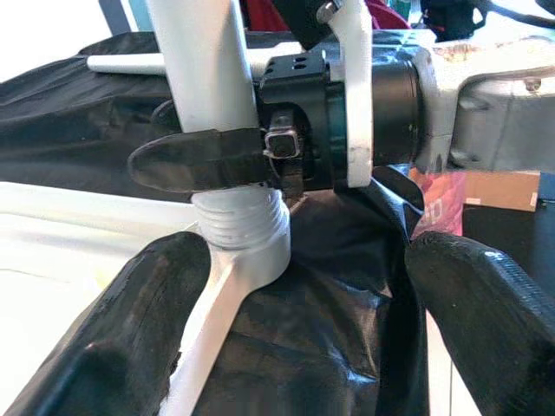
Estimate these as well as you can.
I want to know how far the surface at <121, 318> is from the camera.
Answer: 6.2 centimetres
How far is it from the surface at <121, 318> over to the surface at <418, 69>?
Answer: 13.6 centimetres
I'm checking: the surface at <288, 170> further than 8 centimetres from the camera?
Answer: yes
What depth would a depth sensor at the camera report for the surface at <301, 133>?
Answer: 13.9 centimetres
So how far away from us is the surface at <138, 378> in this picture?
Answer: 6.3 centimetres
need distance the surface at <301, 133> to the surface at <288, 170>
Answer: 1.5 centimetres
Depth reading at the surface at <229, 80>?
Answer: 14.0 centimetres
